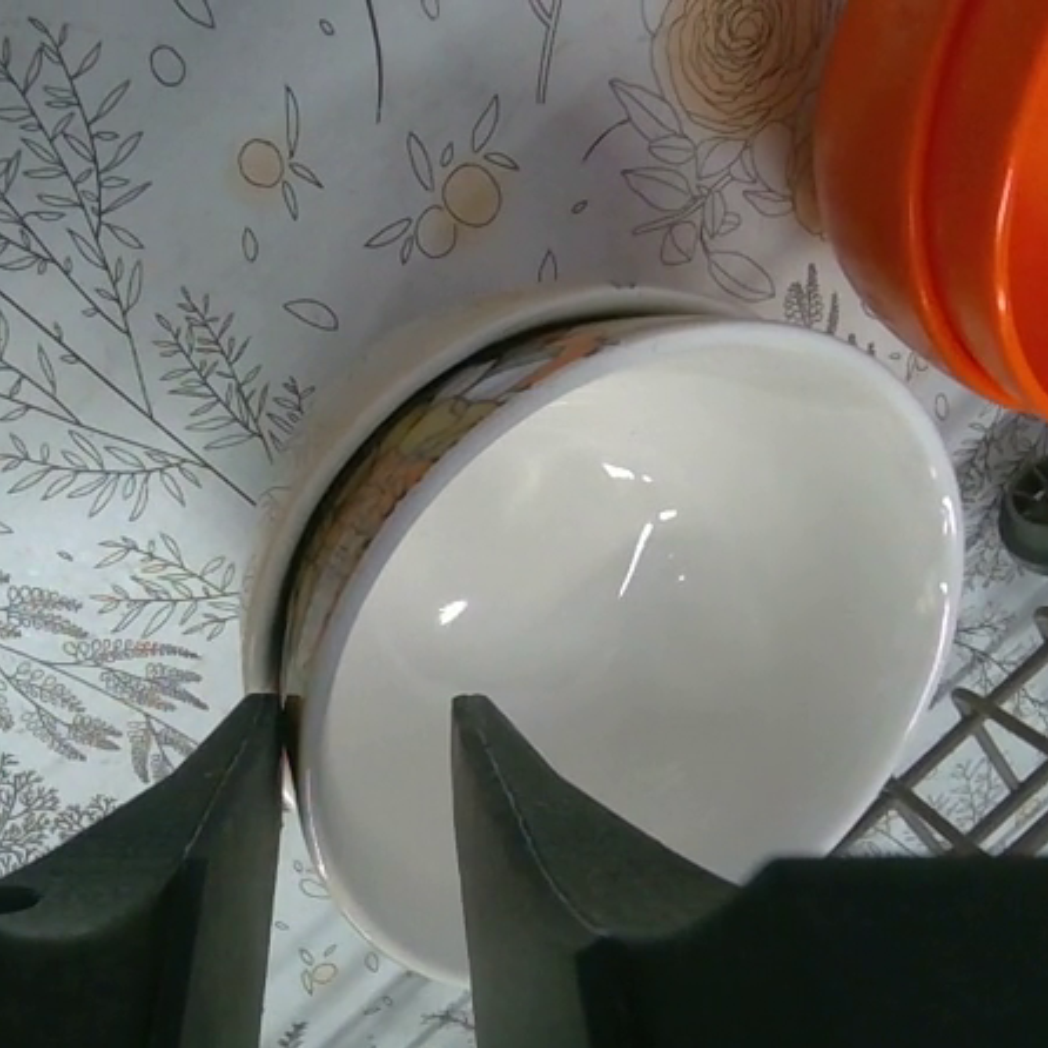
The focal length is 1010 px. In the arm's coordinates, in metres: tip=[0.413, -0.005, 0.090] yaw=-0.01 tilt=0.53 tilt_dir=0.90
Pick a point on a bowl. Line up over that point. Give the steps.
Bowl: pixel (635, 534)
Where the gripper would land: (256, 510)
Gap right in the picture: about 0.066 m
Gap up in the picture: about 0.003 m
Picture right, in the arm's axes = (cos(yaw), sin(yaw)) = (cos(-0.01), sin(-0.01)) = (1.000, -0.010)
Picture up, in the arm's axes = (-sin(yaw), cos(yaw)) = (0.010, 1.000)
Move = gap right * picture right + gap up * picture up = 0.066 * (1.000, -0.010) + 0.003 * (0.010, 1.000) = (0.066, 0.002) m
Target = tip + move = (0.413, -0.005) + (0.066, 0.002) = (0.479, -0.003) m
Length of the move = sqrt(0.066^2 + 0.002^2) = 0.066 m
Already lined up (within 0.02 m)? 0.066 >= 0.02, so no
